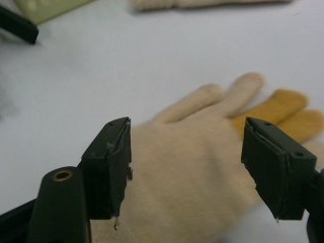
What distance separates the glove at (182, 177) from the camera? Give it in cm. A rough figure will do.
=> 13 centimeters
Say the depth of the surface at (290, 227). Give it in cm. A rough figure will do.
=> 12 centimeters
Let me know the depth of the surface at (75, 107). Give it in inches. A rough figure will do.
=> 7 inches
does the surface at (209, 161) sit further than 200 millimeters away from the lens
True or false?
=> False
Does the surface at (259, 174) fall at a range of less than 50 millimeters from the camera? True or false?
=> False
